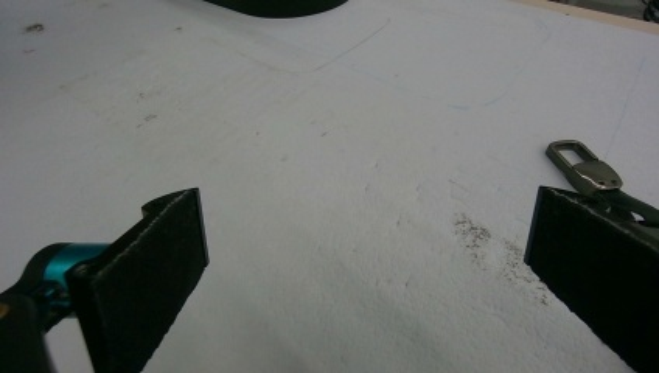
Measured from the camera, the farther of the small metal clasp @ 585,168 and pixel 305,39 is pixel 305,39.
